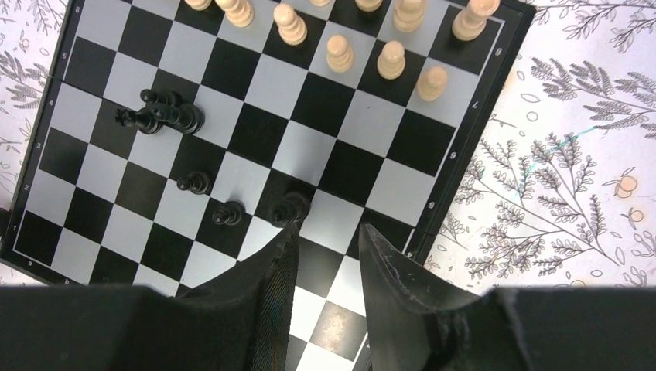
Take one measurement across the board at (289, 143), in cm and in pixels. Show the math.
Real size ≈ 27.8 cm
Edge pixels: (56, 59), (450, 202)
Size in pixels = sqrt((450 - 56)^2 + (202 - 59)^2) = 419 px
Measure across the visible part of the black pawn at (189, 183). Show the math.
Real size ≈ 2.0 cm
Edge pixels: (177, 183), (210, 183)
Size in pixels = 210 - 177 = 33 px
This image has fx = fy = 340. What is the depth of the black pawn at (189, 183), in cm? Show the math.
Depth = focal length * real size / size in pixels = 340 * 2.0 / 33 = 20.6 cm
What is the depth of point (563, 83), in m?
0.201
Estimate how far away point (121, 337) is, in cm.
3.1
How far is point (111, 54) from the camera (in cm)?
22.0
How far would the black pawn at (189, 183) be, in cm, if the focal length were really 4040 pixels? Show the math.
Depth = focal length * real size / size in pixels = 4040 * 2.0 / 33 = 244.8 cm
